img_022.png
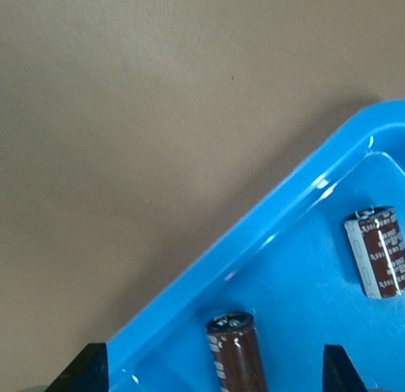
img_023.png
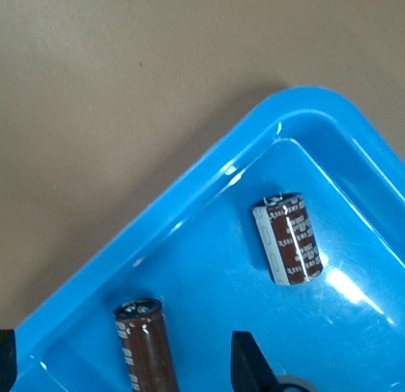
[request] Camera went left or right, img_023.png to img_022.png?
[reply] Left.
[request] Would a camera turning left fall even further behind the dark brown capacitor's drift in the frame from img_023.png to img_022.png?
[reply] Yes.
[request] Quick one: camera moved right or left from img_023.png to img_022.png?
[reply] Left.
